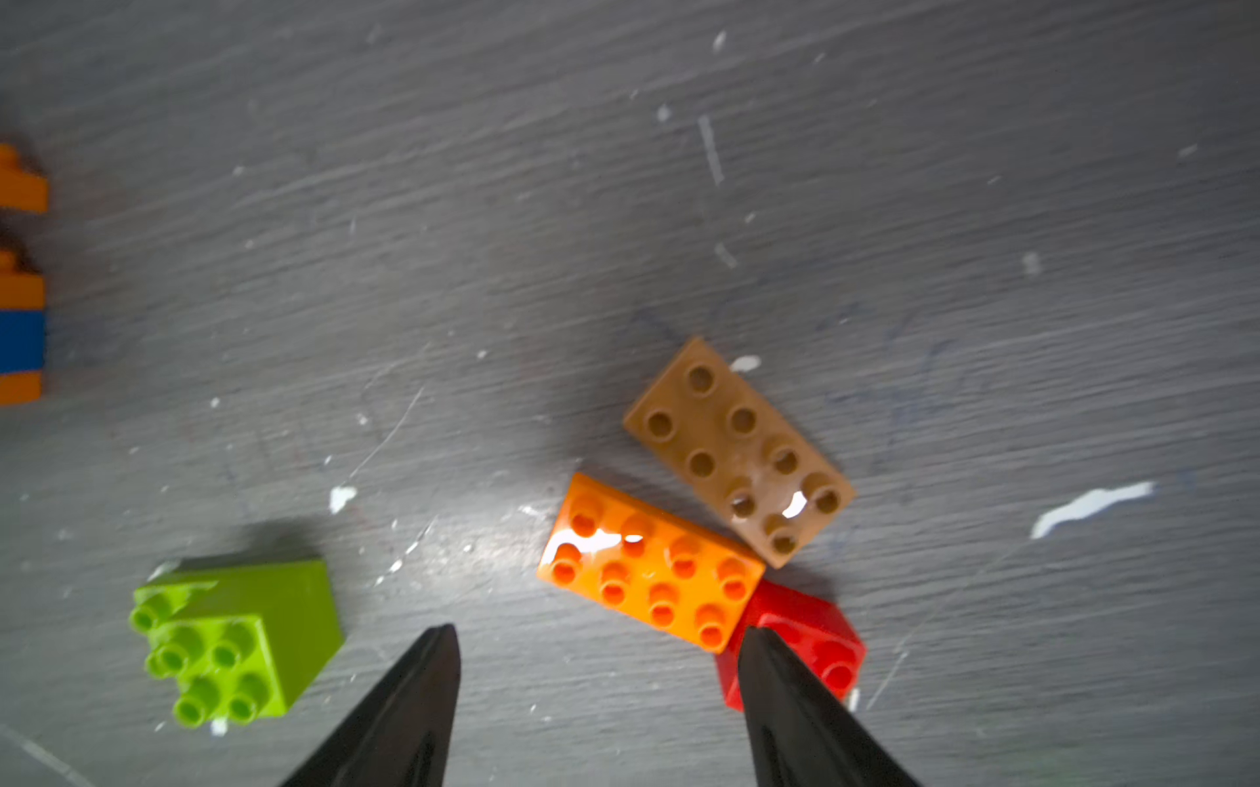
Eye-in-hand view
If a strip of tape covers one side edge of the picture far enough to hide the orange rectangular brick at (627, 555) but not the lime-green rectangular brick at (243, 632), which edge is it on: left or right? right
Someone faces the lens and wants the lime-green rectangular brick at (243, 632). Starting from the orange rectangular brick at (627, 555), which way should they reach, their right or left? right
